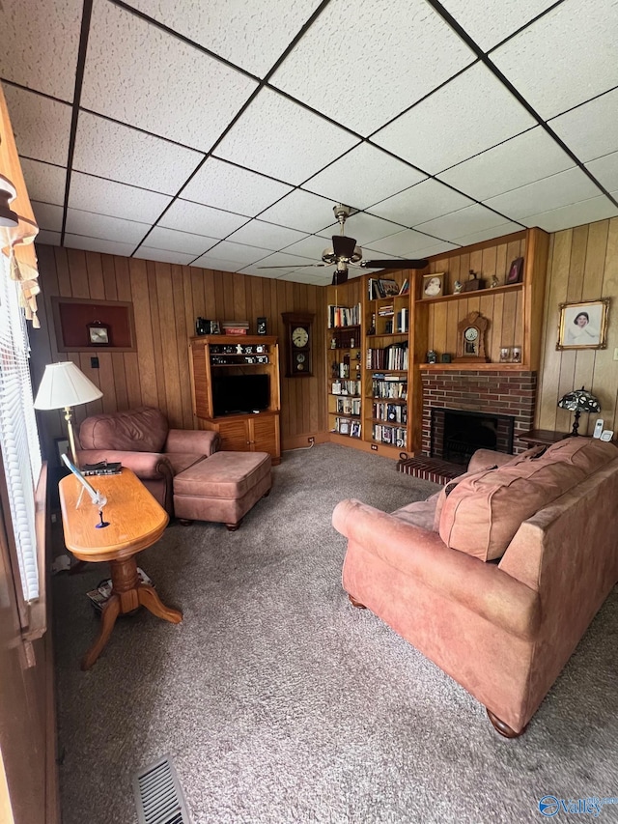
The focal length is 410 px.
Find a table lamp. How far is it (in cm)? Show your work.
Pixel: (66, 394)
Edge pixels: (61, 363), (76, 465)
Apparent span = √((76 − 61)² + (465 − 363)²) = 103 px
Real span ≈ 54.3 cm
Depth = focal length × real span / apparent span = 410 × 54.3 / 103 = 216.1 cm
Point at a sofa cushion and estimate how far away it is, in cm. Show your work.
Pixel: (126, 431)
Edge pixels: (79, 434), (168, 428)
Apparent span = √((168 − 79)² + (434 − 428)²) = 89 px
Real span ≈ 68.1 cm
Depth = focal length × real span / apparent span = 410 × 68.1 / 89 = 313.7 cm
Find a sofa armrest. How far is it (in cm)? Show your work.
Pixel: (442, 568)
Edge pixels: (336, 508), (539, 622)
Apparent span = √((539 − 336)² + (622 − 508)²) = 233 px
Real span ≈ 85.9 cm
Depth = focal length × real span / apparent span = 410 × 85.9 / 233 = 151.2 cm
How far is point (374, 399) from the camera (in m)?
4.40
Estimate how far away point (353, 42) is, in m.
1.43
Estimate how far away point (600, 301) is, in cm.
289.4
